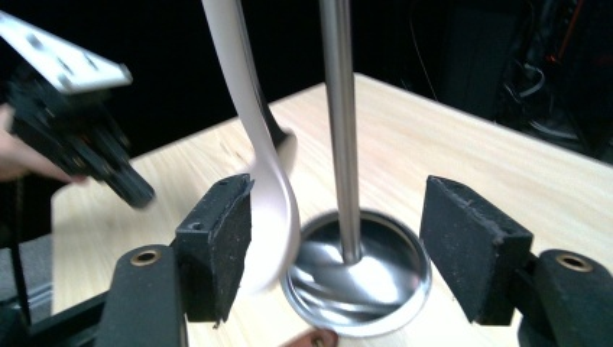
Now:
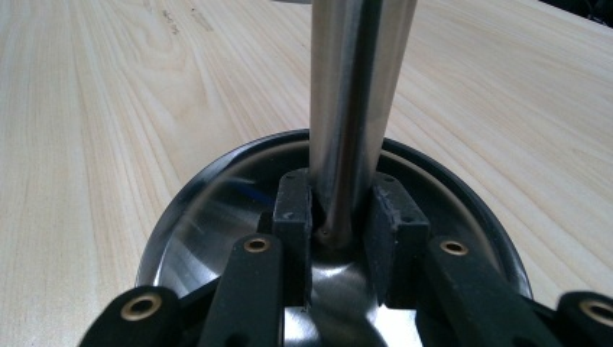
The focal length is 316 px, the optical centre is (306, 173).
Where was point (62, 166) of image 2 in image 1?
hidden
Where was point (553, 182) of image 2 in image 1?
hidden
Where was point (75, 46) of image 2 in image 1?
[200, 184]
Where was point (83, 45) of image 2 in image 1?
[203, 182]
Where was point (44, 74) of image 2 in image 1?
[194, 202]
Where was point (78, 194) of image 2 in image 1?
hidden
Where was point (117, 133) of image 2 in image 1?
hidden
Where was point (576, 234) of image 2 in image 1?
hidden
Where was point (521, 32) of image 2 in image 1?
[435, 133]
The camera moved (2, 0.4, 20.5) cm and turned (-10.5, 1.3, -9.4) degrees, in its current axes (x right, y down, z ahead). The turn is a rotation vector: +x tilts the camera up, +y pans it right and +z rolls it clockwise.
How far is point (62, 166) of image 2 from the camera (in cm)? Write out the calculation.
Same point in image 1: hidden, so can't triangulate
Estimated depth ≈ 15.6 cm
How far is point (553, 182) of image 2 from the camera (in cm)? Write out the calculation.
Same point in image 1: hidden, so can't triangulate
Estimated depth ≈ 15.5 cm
